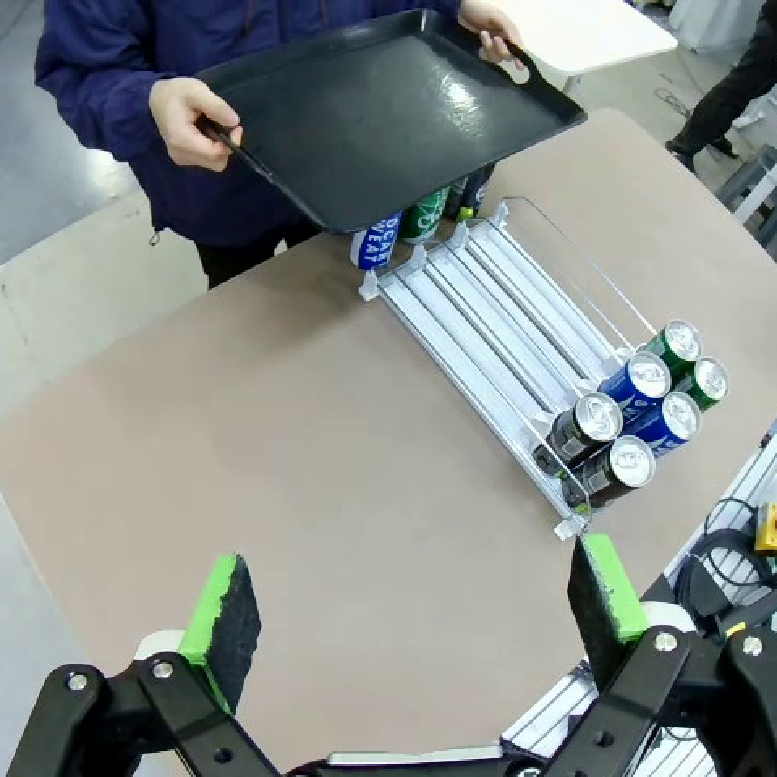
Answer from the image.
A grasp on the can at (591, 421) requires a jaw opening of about 4.8 centimeters.
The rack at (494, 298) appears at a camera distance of 72.2 centimeters.
